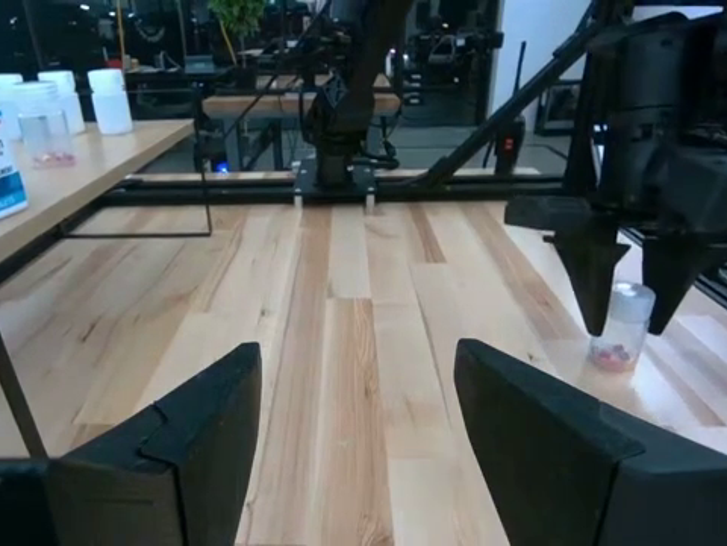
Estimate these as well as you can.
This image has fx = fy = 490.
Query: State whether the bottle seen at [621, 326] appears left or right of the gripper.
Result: right
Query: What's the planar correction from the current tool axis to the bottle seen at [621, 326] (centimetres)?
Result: right: 21.7 centimetres and down: 10.0 centimetres
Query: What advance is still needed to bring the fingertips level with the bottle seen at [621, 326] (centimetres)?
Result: ~22.9 centimetres
